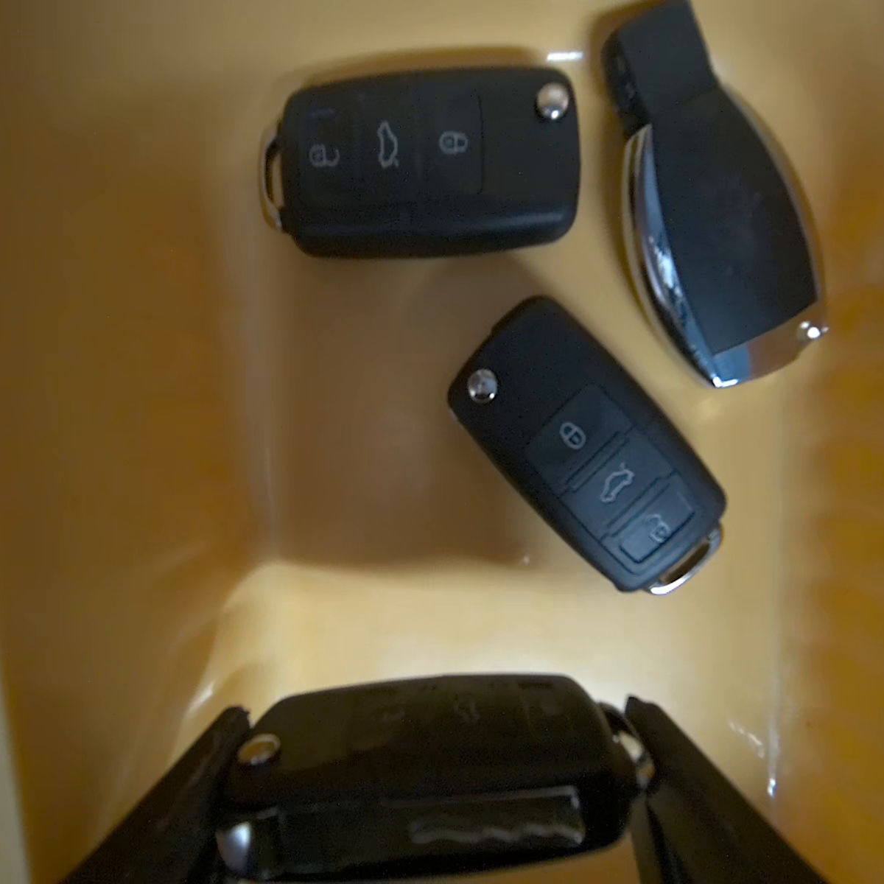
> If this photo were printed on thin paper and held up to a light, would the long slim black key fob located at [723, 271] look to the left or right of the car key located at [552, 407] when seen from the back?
Left
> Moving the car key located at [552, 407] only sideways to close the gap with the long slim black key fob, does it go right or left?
Right
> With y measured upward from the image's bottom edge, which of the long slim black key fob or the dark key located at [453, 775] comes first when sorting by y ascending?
The dark key
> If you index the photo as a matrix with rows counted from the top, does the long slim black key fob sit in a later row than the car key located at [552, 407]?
No
